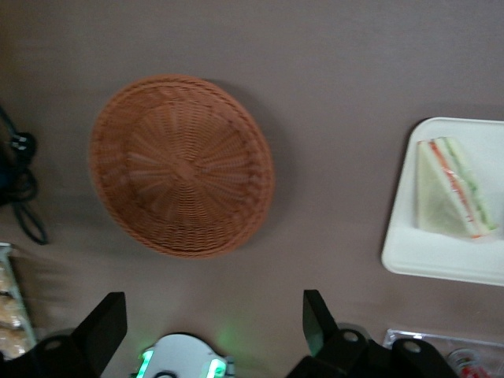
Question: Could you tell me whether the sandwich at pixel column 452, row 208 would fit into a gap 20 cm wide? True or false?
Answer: True.

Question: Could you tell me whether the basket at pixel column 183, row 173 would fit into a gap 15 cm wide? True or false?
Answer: False.

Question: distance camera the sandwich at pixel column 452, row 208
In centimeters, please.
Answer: 47.7 cm.

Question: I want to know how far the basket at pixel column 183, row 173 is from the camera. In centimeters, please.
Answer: 50.9 cm.

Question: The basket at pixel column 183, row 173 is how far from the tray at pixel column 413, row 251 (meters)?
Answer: 0.410 m.

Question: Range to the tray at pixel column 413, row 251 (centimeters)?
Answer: 51.4 cm.

